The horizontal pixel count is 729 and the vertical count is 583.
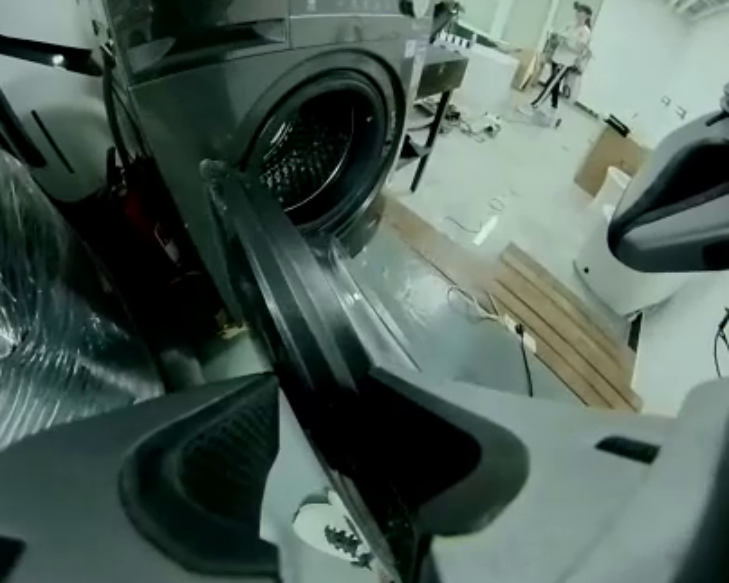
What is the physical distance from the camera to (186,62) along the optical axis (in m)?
0.187

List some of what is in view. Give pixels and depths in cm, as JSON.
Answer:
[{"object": "dark grey front-loading washing machine", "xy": [276, 35], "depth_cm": 22.8}]

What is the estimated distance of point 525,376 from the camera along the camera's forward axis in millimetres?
886

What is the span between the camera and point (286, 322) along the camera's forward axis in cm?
10.3

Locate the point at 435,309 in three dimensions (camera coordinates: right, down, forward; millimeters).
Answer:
(245, 64, 949)

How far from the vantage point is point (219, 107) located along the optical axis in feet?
0.832

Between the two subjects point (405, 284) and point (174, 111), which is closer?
point (174, 111)

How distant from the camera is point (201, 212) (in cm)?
35.5

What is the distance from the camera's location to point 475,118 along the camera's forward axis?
2.393 metres

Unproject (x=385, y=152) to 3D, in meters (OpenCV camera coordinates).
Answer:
(0.061, -0.349, 0.635)

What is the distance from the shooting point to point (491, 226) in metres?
1.638

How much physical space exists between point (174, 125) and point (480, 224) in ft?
5.576

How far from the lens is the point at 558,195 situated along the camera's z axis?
1.996 meters

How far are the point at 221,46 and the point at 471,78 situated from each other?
3.509 metres

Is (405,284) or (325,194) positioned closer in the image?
(325,194)

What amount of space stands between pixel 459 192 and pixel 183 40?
1.839 meters

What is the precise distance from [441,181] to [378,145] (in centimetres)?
135.5

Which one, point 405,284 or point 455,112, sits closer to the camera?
point 405,284
